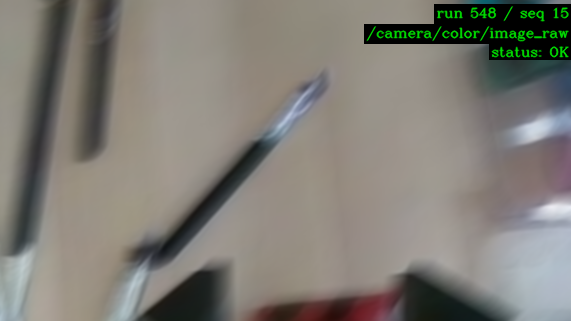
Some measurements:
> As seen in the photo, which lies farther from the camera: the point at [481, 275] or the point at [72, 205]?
the point at [481, 275]
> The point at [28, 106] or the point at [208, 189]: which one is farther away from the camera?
the point at [208, 189]
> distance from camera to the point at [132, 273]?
26.5 cm
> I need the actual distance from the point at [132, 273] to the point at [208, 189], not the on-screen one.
5.4 cm
